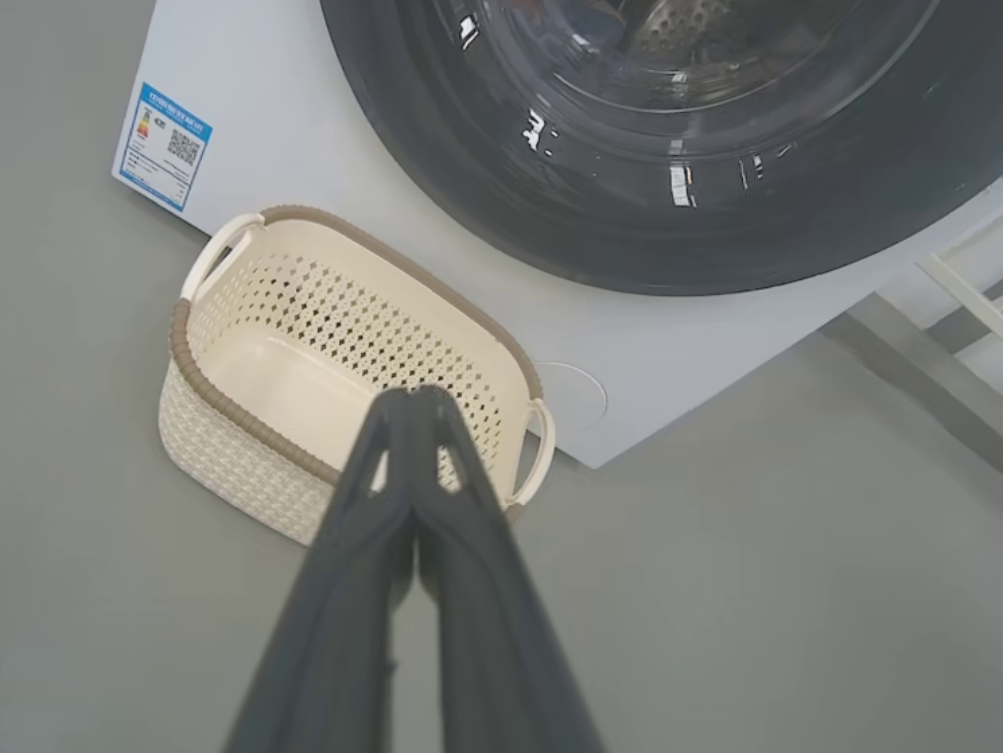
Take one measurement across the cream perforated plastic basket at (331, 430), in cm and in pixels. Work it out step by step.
Actual size ≈ 23.7 cm
Edge pixels: (272, 527), (429, 274)
Apparent size = √((429 - 272)² + (527 - 274)²) = 298 px
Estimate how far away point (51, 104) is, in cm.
64.1
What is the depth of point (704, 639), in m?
0.665
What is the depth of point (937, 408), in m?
1.400
